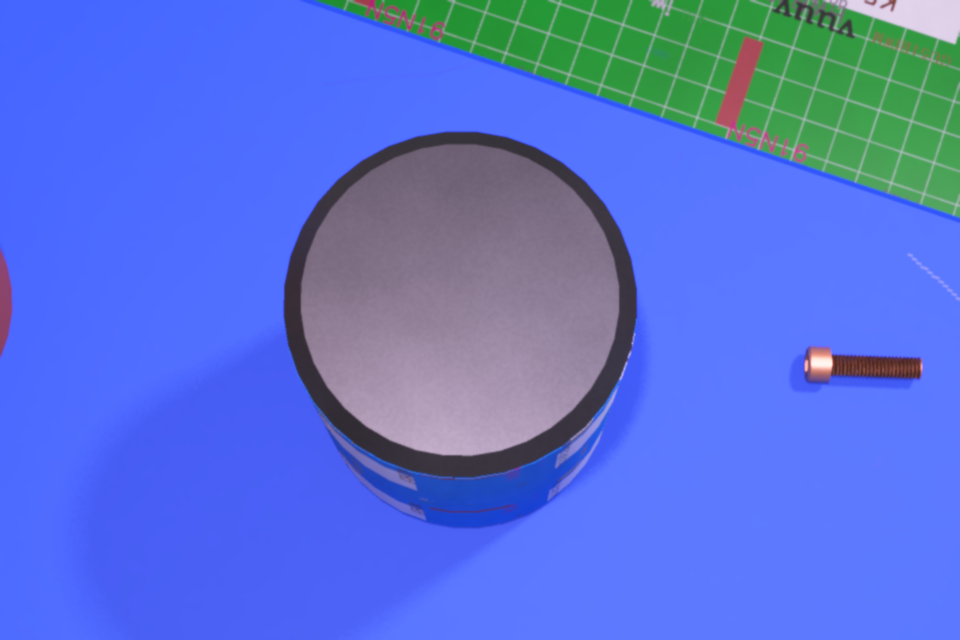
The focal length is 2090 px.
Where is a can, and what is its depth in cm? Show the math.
Pixel: (461, 324)
Opposite edges: (288, 266), (618, 383)
Size in pixels = sqrt((618 - 288)^2 + (383 - 266)^2) = 350 px
Real size: about 7.3 cm
Distance from the camera = focal length * real size / size in pixels = 2090 * 7.3 / 350 = 43.6 cm
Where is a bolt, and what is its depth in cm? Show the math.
Pixel: (857, 365)
Opposite edges: (804, 364), (922, 364)
Size in pixels = 922 - 804 = 118 px
Real size: about 3.0 cm
Distance from the camera = focal length * real size / size in pixels = 2090 * 3.0 / 118 = 53.1 cm
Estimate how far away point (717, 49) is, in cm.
134.4
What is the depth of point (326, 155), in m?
0.55
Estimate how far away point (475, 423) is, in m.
0.43
